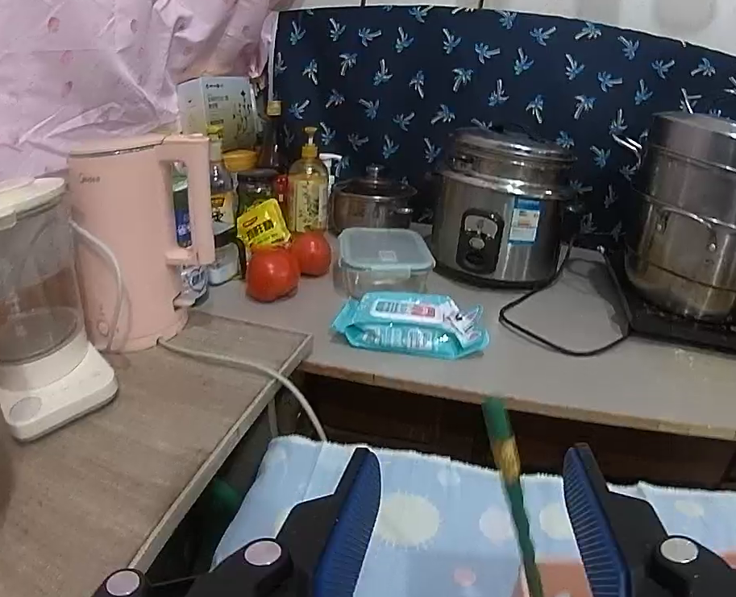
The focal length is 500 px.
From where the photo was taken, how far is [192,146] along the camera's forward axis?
1.688 feet

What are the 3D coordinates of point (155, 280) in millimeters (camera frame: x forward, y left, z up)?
(564, 259, 24)

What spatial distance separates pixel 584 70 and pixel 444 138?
13.56 inches

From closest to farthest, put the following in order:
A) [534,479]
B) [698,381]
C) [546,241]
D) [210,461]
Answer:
[210,461] → [534,479] → [698,381] → [546,241]

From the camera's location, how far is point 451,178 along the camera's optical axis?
0.820 metres

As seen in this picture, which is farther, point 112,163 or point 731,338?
point 731,338

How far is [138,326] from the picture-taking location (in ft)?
1.840

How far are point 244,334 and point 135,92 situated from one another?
1.536 feet

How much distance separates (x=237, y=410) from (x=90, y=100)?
0.526 m

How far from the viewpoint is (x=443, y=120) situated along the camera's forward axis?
1.041 metres

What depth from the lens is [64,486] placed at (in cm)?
35.8

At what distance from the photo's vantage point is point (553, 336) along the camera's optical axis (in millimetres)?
699

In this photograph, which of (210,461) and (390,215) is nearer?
(210,461)

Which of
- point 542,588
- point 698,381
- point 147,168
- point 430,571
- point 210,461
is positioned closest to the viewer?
point 542,588

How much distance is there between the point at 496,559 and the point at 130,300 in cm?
48.0

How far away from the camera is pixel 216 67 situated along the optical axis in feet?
3.181

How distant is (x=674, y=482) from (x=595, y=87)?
0.796 m

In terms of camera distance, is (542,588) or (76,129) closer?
(542,588)

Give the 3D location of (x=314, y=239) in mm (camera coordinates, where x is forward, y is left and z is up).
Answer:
(851, 93, 101)

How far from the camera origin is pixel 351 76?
1.064 m

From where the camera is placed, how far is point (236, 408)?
481 millimetres

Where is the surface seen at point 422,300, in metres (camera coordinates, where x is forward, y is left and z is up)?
(0.691, -0.076, -0.003)

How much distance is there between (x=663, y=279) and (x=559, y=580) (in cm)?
63.0
